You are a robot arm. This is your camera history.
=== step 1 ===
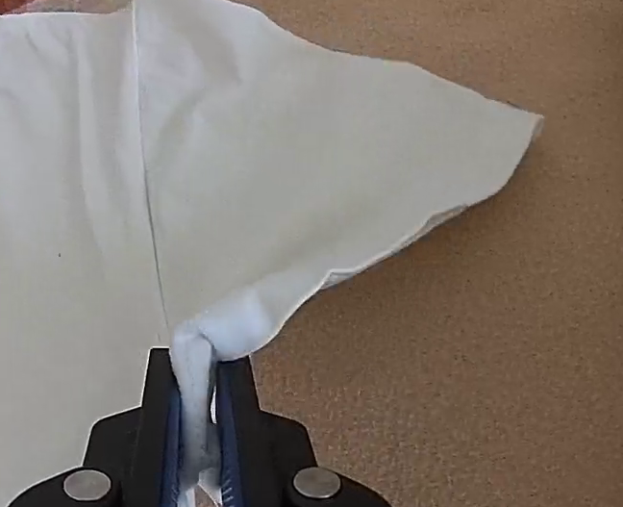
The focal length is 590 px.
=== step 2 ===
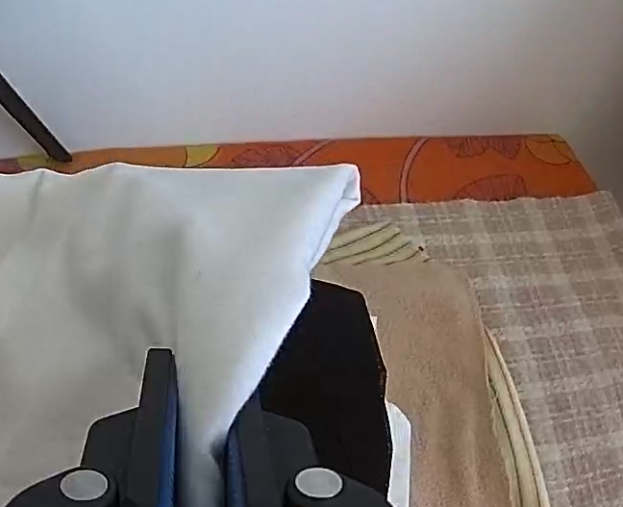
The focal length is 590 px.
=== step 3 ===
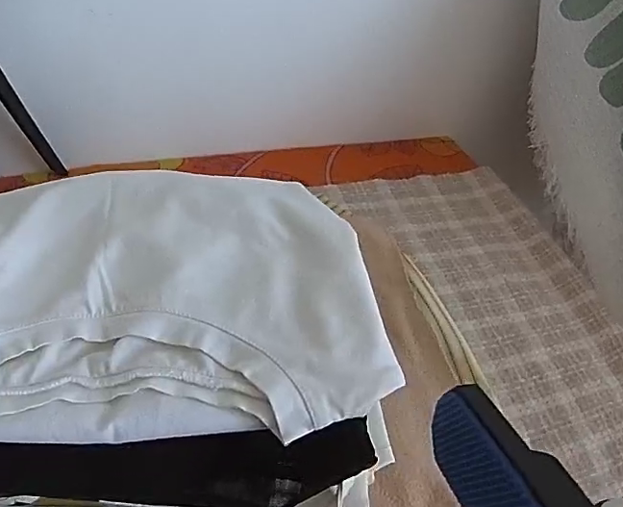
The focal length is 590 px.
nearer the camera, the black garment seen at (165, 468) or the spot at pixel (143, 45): the black garment seen at (165, 468)
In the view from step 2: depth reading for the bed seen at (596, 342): 32.2 centimeters
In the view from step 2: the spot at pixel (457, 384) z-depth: 30.0 centimeters
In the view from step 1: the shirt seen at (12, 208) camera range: 19.9 centimeters
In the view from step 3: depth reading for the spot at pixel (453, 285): 44.1 centimeters
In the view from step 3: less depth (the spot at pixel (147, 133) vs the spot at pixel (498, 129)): the spot at pixel (147, 133)
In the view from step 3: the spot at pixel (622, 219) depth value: 47.7 centimeters
